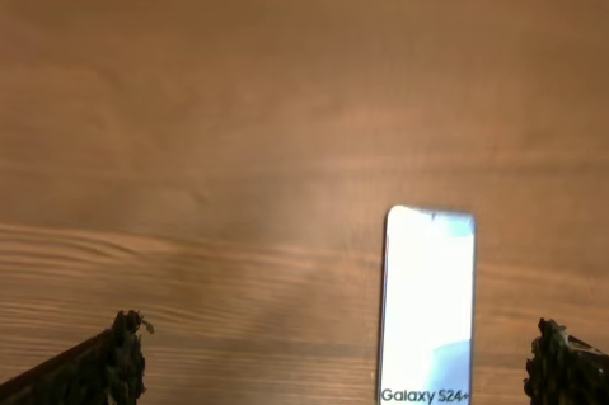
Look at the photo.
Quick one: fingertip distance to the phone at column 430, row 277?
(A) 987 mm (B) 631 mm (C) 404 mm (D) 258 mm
(D) 258 mm
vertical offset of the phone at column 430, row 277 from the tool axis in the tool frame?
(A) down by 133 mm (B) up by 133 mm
(A) down by 133 mm
